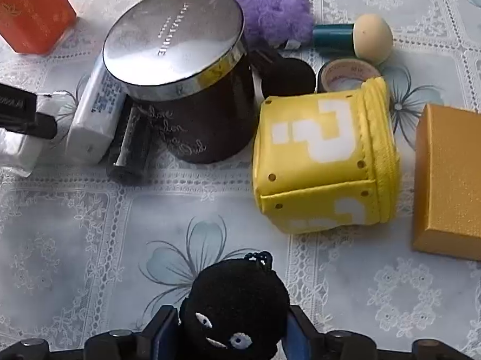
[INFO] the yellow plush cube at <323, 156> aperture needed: 7.5 cm
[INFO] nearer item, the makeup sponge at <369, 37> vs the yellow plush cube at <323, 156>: the yellow plush cube
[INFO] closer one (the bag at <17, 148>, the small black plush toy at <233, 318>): the small black plush toy
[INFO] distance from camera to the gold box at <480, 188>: 20.7 cm
